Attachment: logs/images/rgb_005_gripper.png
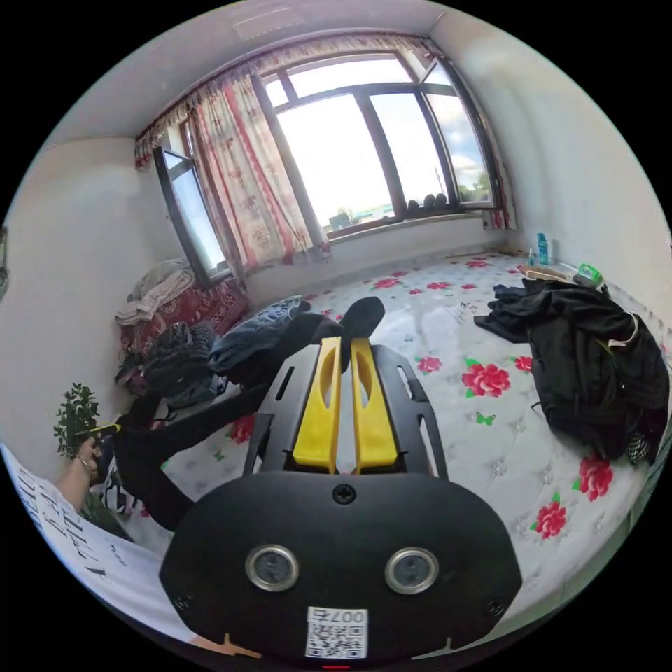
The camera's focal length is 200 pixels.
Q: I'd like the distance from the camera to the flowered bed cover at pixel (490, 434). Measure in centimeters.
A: 39.1
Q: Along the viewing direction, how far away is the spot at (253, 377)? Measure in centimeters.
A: 74.7
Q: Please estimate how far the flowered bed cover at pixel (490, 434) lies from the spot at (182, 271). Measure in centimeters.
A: 221.3
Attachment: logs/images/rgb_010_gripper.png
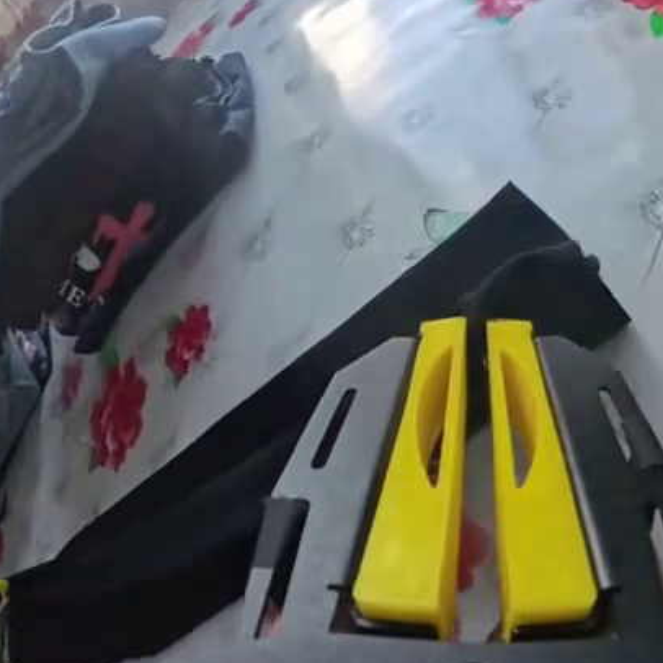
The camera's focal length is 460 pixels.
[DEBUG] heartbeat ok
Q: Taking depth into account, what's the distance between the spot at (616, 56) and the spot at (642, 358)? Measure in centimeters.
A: 28.7
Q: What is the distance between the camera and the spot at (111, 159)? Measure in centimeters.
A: 52.8
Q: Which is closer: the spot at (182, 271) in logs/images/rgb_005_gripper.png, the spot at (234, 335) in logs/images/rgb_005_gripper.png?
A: spot at (234, 335) in logs/images/rgb_005_gripper.png
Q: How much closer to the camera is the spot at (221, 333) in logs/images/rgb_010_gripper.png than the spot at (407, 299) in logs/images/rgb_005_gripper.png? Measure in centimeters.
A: 70.5
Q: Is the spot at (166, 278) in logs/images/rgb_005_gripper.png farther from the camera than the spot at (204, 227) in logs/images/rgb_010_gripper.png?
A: Yep.
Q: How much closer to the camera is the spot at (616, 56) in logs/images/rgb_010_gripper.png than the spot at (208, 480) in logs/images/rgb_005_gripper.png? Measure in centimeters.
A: 18.8
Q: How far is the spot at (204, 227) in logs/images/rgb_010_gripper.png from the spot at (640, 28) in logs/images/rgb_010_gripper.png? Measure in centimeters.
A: 56.8
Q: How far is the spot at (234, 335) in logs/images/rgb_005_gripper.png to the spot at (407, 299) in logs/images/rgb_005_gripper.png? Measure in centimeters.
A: 104.2
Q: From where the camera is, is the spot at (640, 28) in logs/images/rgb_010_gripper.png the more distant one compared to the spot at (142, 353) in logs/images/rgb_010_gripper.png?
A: Nope.
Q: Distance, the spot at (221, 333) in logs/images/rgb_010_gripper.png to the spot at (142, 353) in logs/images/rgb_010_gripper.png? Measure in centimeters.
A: 17.8
